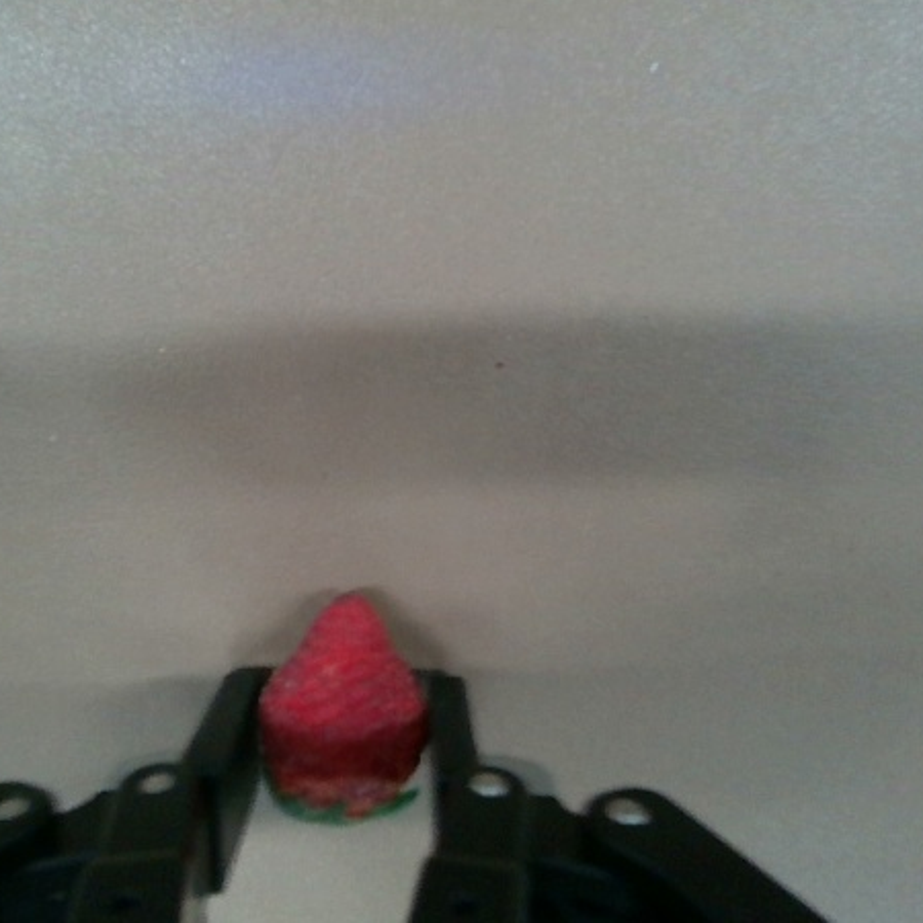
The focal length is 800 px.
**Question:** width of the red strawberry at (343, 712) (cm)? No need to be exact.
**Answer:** 3 cm.

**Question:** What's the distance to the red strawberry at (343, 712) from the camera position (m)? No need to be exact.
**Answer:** 0.14 m.

